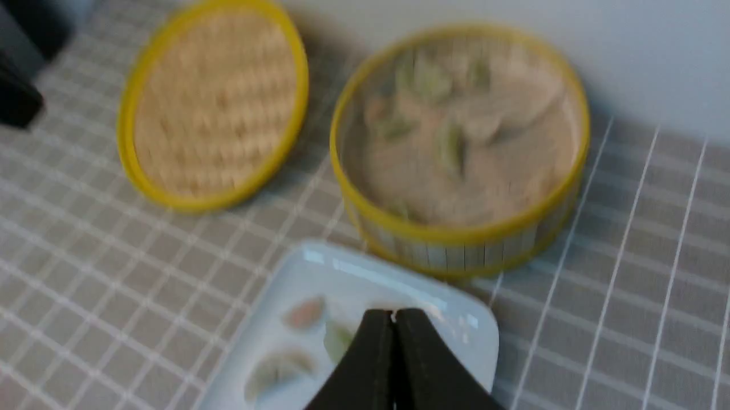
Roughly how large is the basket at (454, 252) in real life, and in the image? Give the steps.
Actual size ≈ 25.4 cm
Edge pixels: (333, 169), (589, 134)
Apparent size = √((589 - 333)² + (169 - 134)²) = 258 px
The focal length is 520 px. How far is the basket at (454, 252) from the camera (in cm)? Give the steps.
Distance from the camera = focal length · actual size / apparent size = 520 · 25.4 / 258 = 51.2 cm
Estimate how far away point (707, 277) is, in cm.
48.6
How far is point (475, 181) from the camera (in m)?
0.543
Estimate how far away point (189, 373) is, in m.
0.527
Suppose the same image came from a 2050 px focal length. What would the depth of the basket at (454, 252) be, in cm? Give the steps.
Distance from the camera = focal length · actual size / apparent size = 2050 · 25.4 / 258 = 201.8 cm
